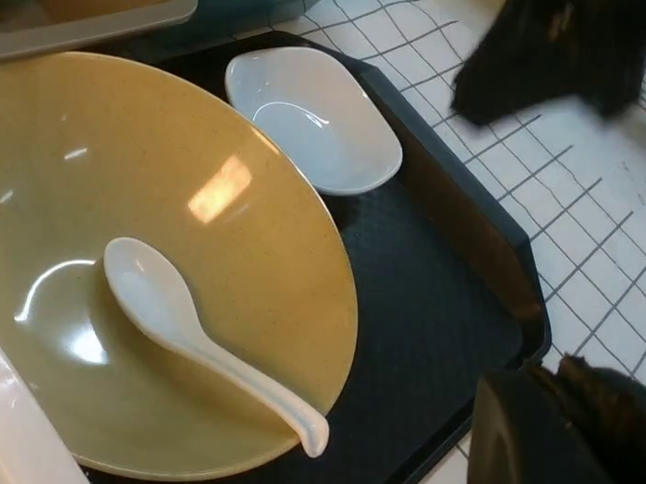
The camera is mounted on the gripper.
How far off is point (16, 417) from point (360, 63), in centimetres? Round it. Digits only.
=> 49
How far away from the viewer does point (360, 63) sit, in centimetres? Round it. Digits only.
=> 66
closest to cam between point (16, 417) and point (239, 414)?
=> point (16, 417)
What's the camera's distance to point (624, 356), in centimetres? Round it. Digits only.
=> 68
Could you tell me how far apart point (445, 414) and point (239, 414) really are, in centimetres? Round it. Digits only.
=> 19
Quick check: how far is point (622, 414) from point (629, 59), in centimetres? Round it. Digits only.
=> 32
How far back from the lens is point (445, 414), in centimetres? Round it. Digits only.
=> 53
